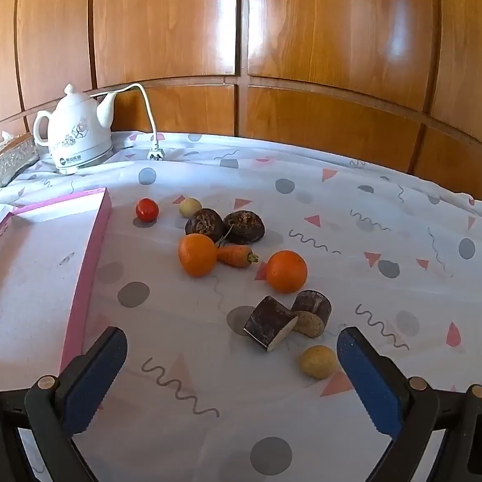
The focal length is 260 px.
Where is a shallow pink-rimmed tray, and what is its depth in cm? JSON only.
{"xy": [100, 228], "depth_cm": 26.9}
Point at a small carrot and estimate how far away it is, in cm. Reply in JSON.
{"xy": [237, 255], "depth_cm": 24.8}
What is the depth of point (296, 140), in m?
0.474
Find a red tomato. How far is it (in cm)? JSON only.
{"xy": [146, 209], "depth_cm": 29.8}
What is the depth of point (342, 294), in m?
0.234
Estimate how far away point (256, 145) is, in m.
0.479
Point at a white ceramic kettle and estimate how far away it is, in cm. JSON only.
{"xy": [79, 132], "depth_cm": 41.4}
